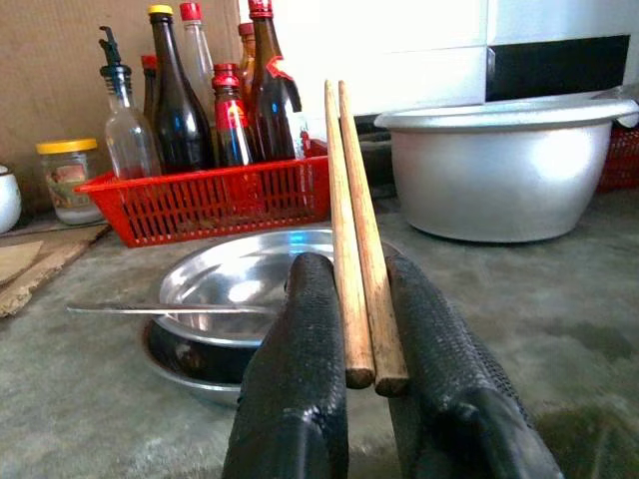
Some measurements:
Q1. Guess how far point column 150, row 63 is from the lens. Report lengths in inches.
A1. ~21 inches

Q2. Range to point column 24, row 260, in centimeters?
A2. ~45 centimeters

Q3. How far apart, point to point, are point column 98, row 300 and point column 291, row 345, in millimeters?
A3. ~354 millimeters

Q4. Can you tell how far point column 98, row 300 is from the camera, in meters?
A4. ~0.36 meters

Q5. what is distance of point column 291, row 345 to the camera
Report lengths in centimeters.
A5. ~6 centimeters

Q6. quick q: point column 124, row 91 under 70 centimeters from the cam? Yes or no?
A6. yes

